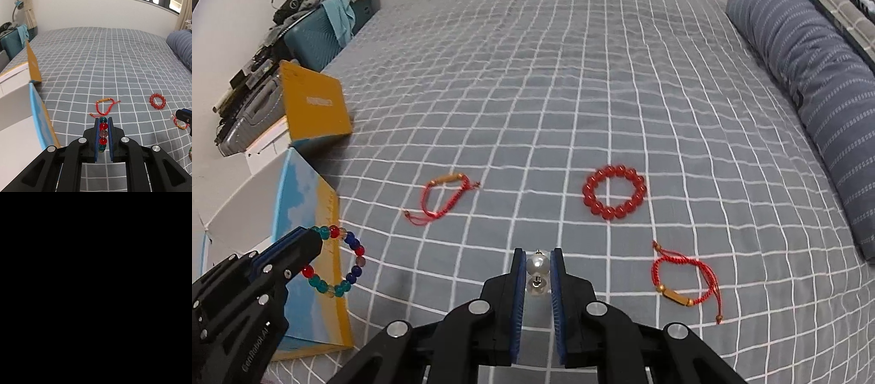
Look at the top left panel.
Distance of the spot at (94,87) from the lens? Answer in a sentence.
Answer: That's 36.8cm.
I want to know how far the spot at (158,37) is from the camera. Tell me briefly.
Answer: Depth: 77.8cm.
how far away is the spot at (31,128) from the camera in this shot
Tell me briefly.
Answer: Maybe 24.6cm.
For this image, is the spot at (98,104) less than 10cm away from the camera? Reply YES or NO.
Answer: NO
